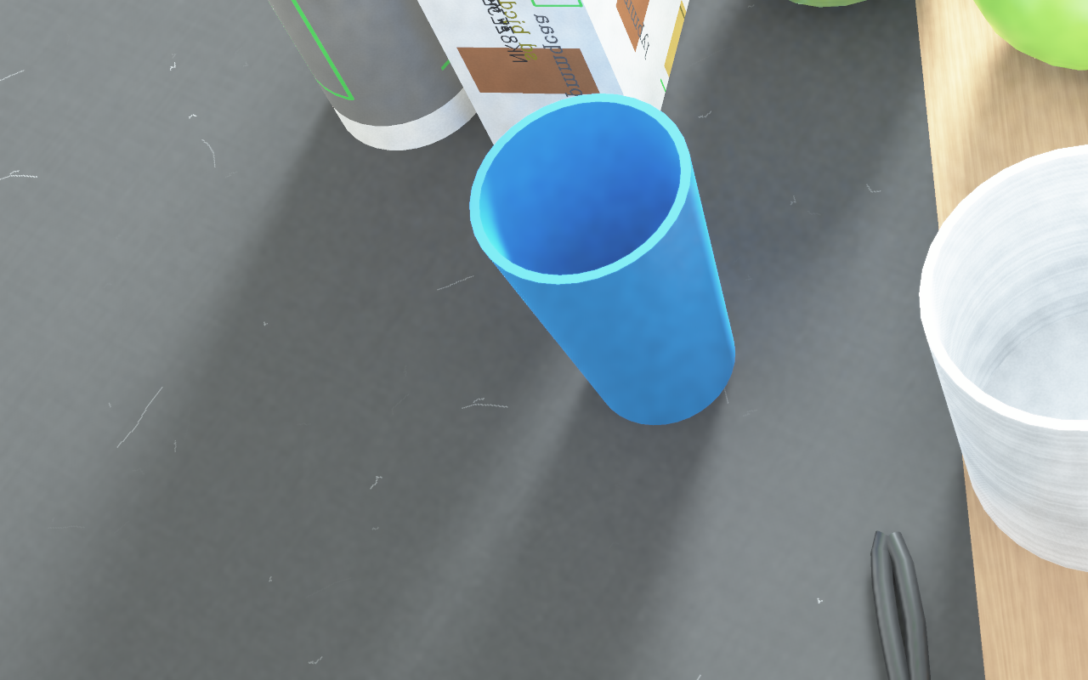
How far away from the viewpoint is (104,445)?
2.691ft

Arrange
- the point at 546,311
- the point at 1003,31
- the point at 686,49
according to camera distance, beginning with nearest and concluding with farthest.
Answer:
the point at 546,311 → the point at 1003,31 → the point at 686,49

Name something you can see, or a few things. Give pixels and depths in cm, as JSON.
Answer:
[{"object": "cup", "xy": [591, 217], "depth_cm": 74.2}]

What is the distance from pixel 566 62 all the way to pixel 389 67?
0.068 m

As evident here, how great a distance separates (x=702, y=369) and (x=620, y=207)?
5.7 centimetres

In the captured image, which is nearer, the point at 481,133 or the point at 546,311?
the point at 546,311

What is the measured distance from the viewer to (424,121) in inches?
32.99

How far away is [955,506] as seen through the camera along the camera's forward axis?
28.07 inches

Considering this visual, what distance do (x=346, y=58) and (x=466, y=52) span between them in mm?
45

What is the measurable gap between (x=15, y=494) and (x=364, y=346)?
0.435 ft

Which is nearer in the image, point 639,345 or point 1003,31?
point 639,345

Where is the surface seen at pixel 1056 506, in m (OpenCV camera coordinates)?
(0.143, 0.046, 0.659)

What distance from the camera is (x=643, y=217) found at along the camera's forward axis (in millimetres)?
744

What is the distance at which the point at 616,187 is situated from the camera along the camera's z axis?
734mm

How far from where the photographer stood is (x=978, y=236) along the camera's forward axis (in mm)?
676

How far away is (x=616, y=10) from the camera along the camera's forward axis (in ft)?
2.552

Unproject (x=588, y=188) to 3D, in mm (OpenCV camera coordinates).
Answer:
(14, -47, 733)

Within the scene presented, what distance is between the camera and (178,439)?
81.2cm
